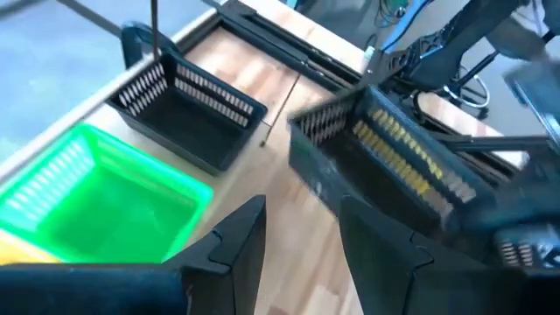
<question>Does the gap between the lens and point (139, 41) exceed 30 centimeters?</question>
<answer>Yes</answer>
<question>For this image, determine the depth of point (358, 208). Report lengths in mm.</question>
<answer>92</answer>
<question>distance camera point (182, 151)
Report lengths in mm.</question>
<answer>358</answer>
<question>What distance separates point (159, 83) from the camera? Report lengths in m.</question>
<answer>0.403</answer>
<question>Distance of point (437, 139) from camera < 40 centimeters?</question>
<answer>No</answer>
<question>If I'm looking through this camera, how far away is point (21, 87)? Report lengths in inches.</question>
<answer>49.8</answer>
